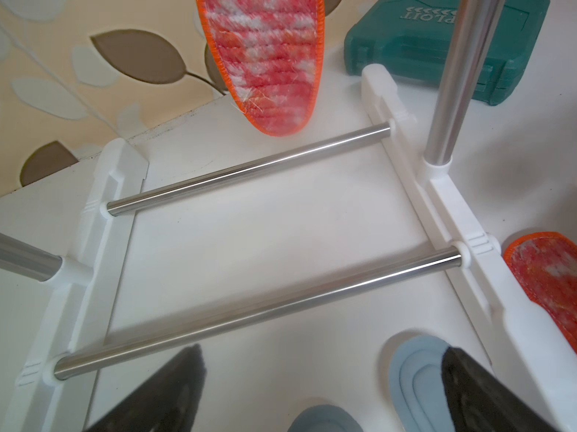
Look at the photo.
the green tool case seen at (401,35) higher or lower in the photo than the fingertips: higher
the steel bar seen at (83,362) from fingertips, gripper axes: 194 mm to the left, then 98 mm down, then 67 mm forward
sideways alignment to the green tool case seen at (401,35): 111 mm to the right
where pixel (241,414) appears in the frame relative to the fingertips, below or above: below
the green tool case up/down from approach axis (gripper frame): 149 mm up
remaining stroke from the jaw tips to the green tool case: 361 mm
